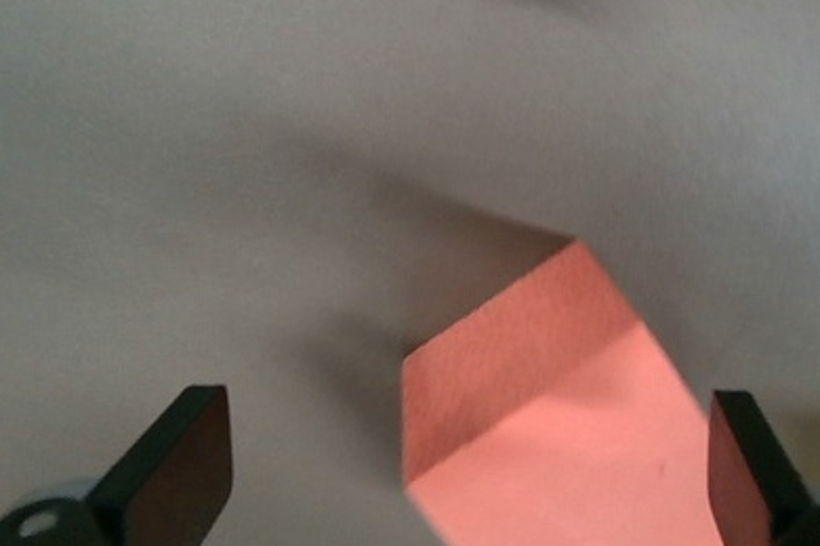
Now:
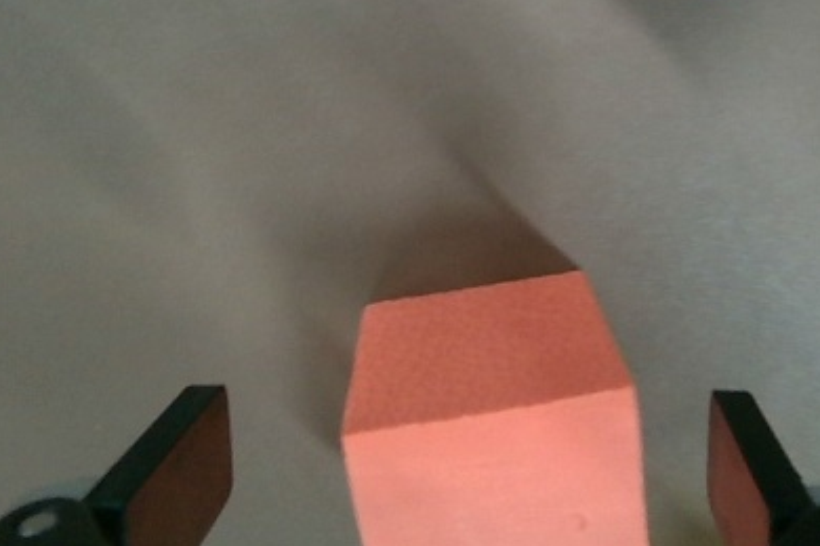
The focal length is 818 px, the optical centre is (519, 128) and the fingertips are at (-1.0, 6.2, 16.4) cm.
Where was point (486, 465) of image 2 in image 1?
[547, 455]
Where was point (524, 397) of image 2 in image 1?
[551, 380]
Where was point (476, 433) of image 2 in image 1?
[524, 432]
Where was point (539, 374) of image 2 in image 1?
[559, 353]
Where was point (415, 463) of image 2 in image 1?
[482, 482]
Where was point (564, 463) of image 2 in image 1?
[617, 422]
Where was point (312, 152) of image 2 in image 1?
[288, 247]
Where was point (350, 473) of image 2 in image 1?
[428, 516]
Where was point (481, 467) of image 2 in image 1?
[544, 459]
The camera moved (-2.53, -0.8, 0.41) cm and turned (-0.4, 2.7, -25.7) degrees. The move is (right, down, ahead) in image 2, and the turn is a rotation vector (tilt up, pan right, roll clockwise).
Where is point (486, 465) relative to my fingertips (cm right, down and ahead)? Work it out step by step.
In image 1: (547, 455)
Lens distortion: small
Without the rotation = (547, 455) rotated by (0.4, -2.7, 25.7) degrees = (366, 421)
Disparity in x = 366 − 486 = -120 px
Pixels from centre = 366 − 519 = -153 px
Depth = (focal length × move right − pixels from centre × move ahead) / disparity = (818 × (-2.53) − (-153) × 0.41) / (-120) = (-2069.54 − (-62.73)) / (-120) = -2006.81 / (-120) = 16.7 cm
Right of the camera = (x − centre x) × depth / focal length = (486 − 519) × 16.7 / 818 = -0.7 cm
Down from the camera = (y − centre y) × depth / focal length = (465 − 128) × 16.7 / 818 = 6.9 cm
Offset = (right, down, depth) − fingertips = (-0.7, 6.9, 16.7) − (-1.0, 6.2, 16.4) = (0.3, 0.7, 0.3) cm
Between the fingers? yes
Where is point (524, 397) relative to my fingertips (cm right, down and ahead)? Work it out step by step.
In image 1: (551, 380)
Lens distortion: small
Without the rotation = (551, 380) rotated by (0.4, -2.7, 25.7) degrees = (402, 355)
Disparity in x = 402 − 524 = -122 px
Pixels from centre = 402 − 519 = -117 px
Depth = (focal length × move right − pixels from centre × move ahead) / disparity = (818 × (-2.53) − (-117) × 0.41) / (-122) = (-2069.54 − (-47.97)) / (-122) = -2021.57 / (-122) = 16.6 cm
Right of the camera = (x − centre x) × depth / focal length = (524 − 519) × 16.6 / 818 = 0.1 cm
Down from the camera = (y − centre y) × depth / focal length = (397 − 128) × 16.6 / 818 = 5.5 cm
Offset = (right, down, depth) − fingertips = (0.1, 5.5, 16.6) − (-1.0, 6.2, 16.4) = (1.1, -0.7, 0.2) cm
Between the fingers? yes
